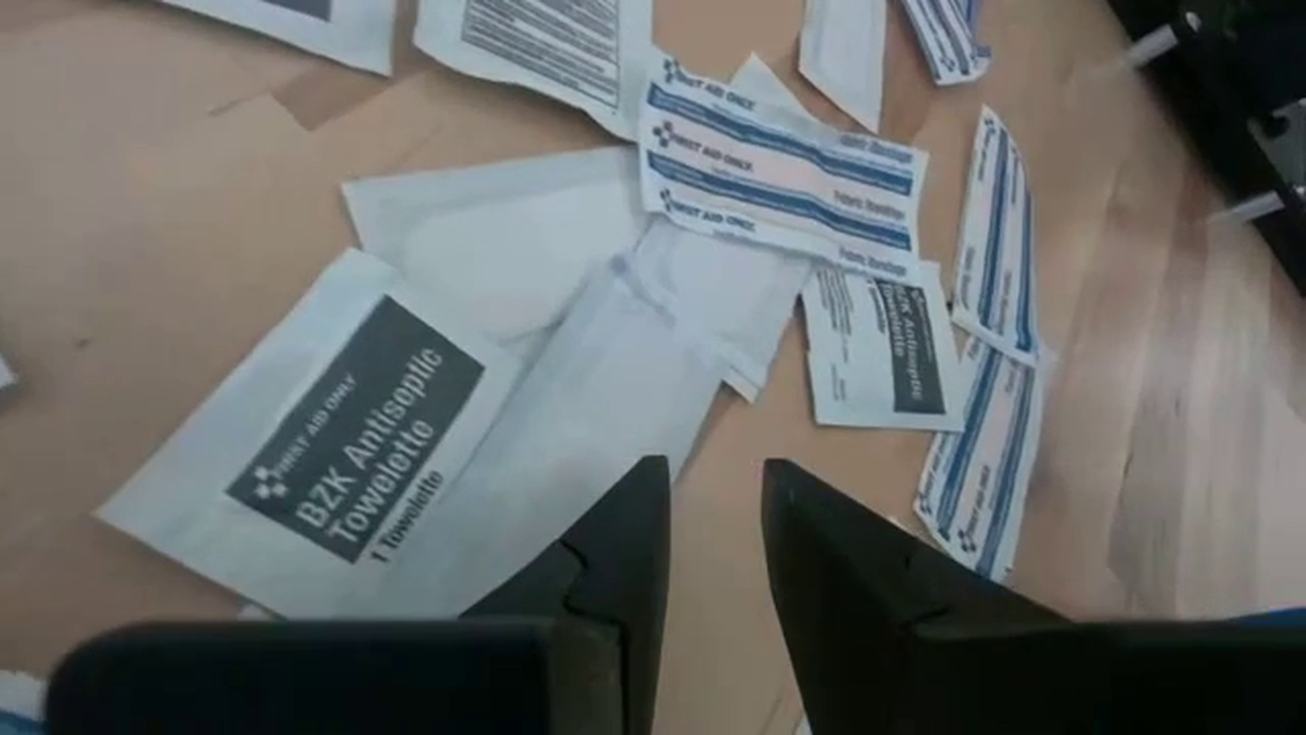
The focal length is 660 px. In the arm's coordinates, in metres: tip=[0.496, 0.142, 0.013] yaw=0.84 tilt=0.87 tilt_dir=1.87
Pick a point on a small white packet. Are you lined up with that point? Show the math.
Small white packet: at (882, 348)
Going straight down, the gripper lands at: (648, 499)
Offset right in the picture ≈ 0.070 m
Offset up in the picture ≈ 0.044 m
Picture right, in the arm's axes = (cos(yaw), sin(yaw)) = (cos(0.84), sin(0.84)) = (0.667, 0.745)
Picture up, in the arm's axes = (-sin(yaw), cos(yaw)) = (-0.745, 0.667)
Move = offset right · picture right + offset up · picture up = 0.070 · (0.667, 0.745) + 0.044 · (-0.745, 0.667) = (0.014, 0.081) m
Goal = tip + move = (0.496, 0.142) + (0.014, 0.081) = (0.510, 0.223) m
Distance to move = √(0.014² + 0.081²) = 0.082 m
Lined up (within 0.02 m)? 0.082 ≥ 0.02, so no
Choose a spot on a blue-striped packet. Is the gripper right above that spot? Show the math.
Blue-striped packet: at (994, 292)
Going straight down, the gripper lands at: (648, 499)
Offset right in the picture ≈ 0.127 m
Offset up in the picture ≈ 0.075 m
Picture right, in the arm's axes = (cos(yaw), sin(yaw)) = (cos(0.84), sin(0.84)) = (0.667, 0.745)
Picture up, in the arm's axes = (-sin(yaw), cos(yaw)) = (-0.745, 0.667)
Move = offset right · picture right + offset up · picture up = 0.127 · (0.667, 0.745) + 0.075 · (-0.745, 0.667) = (0.029, 0.145) m
Goal = tip + move = (0.496, 0.142) + (0.029, 0.145) = (0.525, 0.287) m
Distance to move = √(0.029² + 0.145²) = 0.148 m
Lined up (within 0.02 m)? 0.148 ≥ 0.02, so no
